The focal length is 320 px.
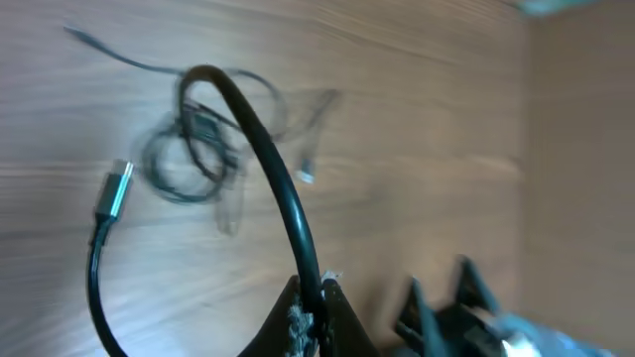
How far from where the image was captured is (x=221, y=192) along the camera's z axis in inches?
17.69

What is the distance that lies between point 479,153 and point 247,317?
0.62 meters

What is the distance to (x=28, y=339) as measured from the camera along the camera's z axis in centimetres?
34.9

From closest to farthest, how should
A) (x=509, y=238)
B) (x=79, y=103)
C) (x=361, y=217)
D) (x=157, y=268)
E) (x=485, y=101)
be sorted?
(x=79, y=103) < (x=157, y=268) < (x=361, y=217) < (x=485, y=101) < (x=509, y=238)

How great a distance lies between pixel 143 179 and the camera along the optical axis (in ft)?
1.30

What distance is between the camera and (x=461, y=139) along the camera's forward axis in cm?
72.2

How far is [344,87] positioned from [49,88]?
397 millimetres

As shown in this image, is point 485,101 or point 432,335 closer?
point 432,335

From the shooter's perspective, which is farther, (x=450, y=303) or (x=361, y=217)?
(x=361, y=217)

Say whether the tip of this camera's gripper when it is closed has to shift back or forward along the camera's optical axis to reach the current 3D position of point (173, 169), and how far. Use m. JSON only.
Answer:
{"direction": "forward", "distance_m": 0.320}

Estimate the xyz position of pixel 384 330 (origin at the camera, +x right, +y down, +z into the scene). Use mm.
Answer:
(129, 297, 629)

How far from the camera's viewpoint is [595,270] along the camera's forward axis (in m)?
0.75

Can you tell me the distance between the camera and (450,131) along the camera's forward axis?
702 mm

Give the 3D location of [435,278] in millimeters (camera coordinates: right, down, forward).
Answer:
(254, 216, 700)

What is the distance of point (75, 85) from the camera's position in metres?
0.36

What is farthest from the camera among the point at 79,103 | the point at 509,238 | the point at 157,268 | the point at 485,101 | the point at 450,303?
the point at 509,238

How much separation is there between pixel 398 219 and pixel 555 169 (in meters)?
0.49

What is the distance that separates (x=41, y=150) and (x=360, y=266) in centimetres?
48.7

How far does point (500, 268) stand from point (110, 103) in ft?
3.01

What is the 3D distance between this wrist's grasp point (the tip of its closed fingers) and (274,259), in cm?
41.7

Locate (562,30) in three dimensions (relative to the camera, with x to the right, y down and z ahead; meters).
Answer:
(0.598, -0.366, 0.783)

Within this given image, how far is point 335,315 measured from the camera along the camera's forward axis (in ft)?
0.22

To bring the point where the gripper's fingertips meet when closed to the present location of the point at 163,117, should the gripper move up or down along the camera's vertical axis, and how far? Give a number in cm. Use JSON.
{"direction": "up", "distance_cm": 11.2}

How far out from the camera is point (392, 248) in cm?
62.8

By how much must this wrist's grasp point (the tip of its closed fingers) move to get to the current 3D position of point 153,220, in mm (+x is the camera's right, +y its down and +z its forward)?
(-209, 19, 311)

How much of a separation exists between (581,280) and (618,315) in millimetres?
91
